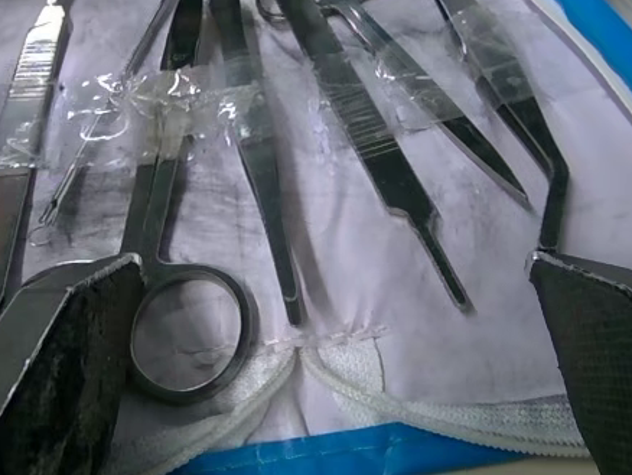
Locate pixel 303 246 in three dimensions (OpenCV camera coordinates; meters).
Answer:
(-0.002, 0.002, 0.107)

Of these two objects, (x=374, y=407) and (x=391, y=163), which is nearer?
(x=374, y=407)

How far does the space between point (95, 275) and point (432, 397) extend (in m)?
0.055

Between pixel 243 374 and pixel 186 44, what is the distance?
9.0 centimetres

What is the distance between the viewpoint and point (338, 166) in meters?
0.119

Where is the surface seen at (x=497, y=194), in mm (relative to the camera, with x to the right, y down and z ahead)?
(36, -9, 116)

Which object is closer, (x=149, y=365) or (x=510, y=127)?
(x=149, y=365)

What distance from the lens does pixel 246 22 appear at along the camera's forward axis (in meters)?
0.152

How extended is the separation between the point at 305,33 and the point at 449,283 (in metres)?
0.078

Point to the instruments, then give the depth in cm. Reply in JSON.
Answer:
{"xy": [251, 110], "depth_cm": 12.8}

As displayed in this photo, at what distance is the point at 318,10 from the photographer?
15.2cm

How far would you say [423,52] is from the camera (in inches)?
5.66

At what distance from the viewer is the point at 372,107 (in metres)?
0.129

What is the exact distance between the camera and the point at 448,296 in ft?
0.333

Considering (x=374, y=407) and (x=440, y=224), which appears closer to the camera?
(x=374, y=407)

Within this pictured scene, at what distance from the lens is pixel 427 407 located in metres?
0.090

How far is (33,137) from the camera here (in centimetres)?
12.0

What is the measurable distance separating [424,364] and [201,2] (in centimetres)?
11.5
